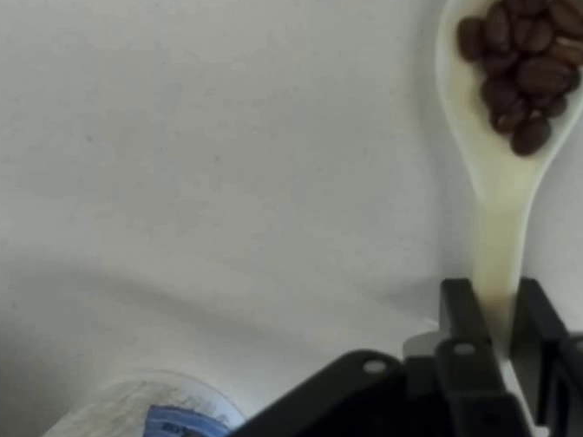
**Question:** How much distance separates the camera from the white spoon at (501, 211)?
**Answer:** 0.145m

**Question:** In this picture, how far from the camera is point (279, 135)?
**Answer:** 0.164m

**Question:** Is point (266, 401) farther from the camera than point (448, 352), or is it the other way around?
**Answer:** point (266, 401)

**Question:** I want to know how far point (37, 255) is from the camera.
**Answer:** 0.194m

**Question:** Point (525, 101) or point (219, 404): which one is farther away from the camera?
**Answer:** point (219, 404)

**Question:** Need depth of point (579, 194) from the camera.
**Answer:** 0.152m

